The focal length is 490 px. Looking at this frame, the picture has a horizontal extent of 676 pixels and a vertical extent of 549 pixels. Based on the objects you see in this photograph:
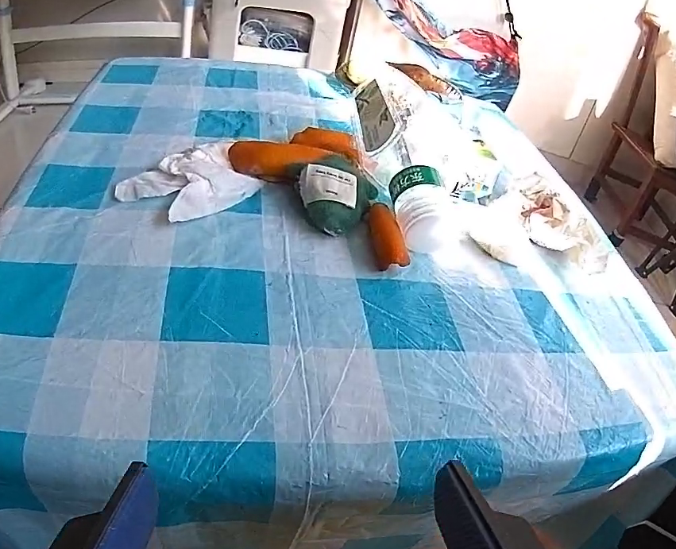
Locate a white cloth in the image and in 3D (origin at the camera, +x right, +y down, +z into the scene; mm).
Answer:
[187,185], at (-98, -61, 312)

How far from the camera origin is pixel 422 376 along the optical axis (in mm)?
242

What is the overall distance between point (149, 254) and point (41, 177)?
0.128 m

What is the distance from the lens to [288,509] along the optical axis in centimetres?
19.4

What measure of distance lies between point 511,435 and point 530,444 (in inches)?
0.45

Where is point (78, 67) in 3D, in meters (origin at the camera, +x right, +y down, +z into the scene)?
(-0.838, -0.729, 1.371)

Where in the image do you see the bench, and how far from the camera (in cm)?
(295, 336), 24.6 cm

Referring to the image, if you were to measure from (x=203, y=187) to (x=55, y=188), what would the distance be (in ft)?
0.355

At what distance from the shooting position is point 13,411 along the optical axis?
174 mm

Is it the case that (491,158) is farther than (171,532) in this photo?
Yes

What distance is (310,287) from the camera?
0.277m

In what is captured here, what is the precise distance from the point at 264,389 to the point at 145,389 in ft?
0.179

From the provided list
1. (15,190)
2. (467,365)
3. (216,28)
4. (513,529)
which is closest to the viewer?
(513,529)

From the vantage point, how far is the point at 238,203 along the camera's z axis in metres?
0.323

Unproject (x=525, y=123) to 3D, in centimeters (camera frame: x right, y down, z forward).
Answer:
(58.9, -48.5, 141.1)

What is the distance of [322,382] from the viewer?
22.8 cm

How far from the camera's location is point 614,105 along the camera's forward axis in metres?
1.353

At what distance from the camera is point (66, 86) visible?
4.509 ft

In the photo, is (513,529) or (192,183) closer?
(513,529)
